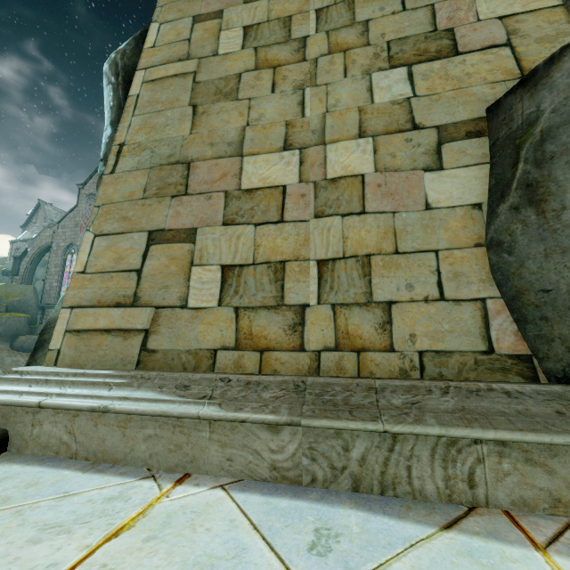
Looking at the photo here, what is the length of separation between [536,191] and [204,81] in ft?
9.56

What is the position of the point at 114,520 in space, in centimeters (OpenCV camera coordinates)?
(-69, 95, 115)

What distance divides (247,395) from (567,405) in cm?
161

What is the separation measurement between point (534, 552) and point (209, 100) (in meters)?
3.56

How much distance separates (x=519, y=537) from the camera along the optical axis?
1061mm

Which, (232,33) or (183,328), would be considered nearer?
(183,328)

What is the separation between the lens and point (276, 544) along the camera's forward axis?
1.02 m

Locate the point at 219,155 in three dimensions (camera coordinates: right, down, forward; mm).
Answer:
(-574, -1136, 2498)

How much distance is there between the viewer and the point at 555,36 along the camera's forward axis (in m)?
2.10

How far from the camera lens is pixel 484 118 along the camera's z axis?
205cm

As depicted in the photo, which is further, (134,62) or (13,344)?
(13,344)

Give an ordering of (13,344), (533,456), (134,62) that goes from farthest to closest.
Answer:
(13,344), (134,62), (533,456)

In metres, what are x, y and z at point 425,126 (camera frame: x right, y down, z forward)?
(1.05, -1.18, 2.13)

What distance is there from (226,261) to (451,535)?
191 centimetres

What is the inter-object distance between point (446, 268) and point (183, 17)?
151 inches

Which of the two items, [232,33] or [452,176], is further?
[232,33]

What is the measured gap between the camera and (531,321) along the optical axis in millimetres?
1602

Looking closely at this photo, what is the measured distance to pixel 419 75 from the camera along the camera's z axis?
227 cm

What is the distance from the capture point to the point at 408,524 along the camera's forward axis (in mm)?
1135

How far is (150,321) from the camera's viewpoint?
7.18 feet

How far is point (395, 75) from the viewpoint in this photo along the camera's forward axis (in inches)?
91.4

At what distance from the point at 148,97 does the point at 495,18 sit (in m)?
3.15

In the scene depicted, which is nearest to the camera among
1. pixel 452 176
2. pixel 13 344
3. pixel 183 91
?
pixel 452 176
